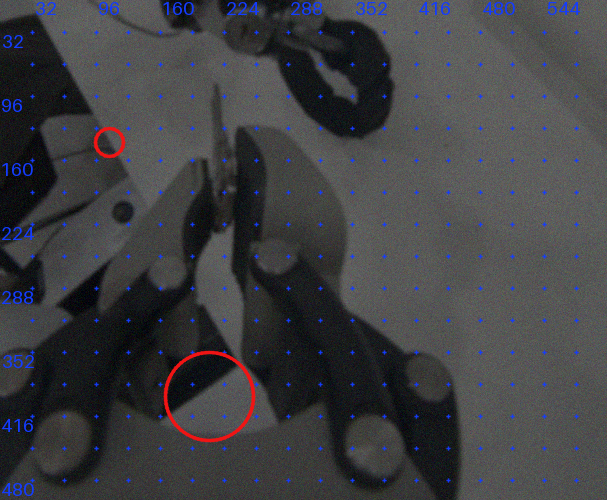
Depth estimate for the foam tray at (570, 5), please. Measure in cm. Roughly 34.0 cm from the viewpoint.
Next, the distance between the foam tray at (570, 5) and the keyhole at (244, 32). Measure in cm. I get 33.6 cm.
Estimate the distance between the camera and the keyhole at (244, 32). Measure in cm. Maybe 15.5 cm.
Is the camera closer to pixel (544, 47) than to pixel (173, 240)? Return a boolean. false
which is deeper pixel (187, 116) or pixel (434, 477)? Pixel (187, 116) is farther.
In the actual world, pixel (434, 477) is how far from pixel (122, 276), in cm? The distance is about 6.7 cm.
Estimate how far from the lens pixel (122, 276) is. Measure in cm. About 8.8 cm.
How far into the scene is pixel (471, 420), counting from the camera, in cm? 43.7 cm, roughly.
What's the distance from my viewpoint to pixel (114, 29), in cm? 46.5 cm, roughly.
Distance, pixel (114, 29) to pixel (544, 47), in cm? Roughly 48.8 cm in a straight line.
